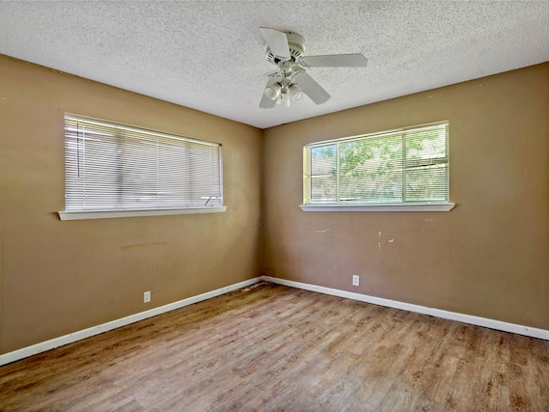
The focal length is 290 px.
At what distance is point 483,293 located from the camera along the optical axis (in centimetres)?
281

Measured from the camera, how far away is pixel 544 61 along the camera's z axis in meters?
2.46

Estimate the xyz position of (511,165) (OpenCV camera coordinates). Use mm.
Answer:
(2180, -371, 2650)

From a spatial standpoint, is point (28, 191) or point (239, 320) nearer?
point (28, 191)

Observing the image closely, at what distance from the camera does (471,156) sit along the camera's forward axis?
2859 millimetres

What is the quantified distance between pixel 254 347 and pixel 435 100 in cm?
304

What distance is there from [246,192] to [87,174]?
2.09m

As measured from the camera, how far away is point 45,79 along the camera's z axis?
256 cm

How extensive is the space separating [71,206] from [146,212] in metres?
0.68

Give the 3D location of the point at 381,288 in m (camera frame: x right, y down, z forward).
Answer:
(1.28, 0.98, 3.48)

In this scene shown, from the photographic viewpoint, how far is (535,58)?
2.41 m

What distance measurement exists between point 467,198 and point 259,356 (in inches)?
97.2

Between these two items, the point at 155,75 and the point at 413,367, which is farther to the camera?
the point at 155,75

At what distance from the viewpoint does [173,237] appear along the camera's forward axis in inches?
137

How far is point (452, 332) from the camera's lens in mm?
2725

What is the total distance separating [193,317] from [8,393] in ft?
4.99

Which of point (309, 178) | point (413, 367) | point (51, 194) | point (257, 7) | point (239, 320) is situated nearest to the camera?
point (257, 7)

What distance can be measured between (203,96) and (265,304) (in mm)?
2529

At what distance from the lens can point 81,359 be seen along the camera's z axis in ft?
7.83

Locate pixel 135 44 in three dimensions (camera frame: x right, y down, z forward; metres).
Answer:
(-1.03, -1.19, 2.21)

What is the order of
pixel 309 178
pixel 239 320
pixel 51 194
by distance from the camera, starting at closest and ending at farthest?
pixel 51 194 < pixel 239 320 < pixel 309 178

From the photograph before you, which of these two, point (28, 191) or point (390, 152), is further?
point (390, 152)

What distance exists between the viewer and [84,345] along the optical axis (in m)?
2.62
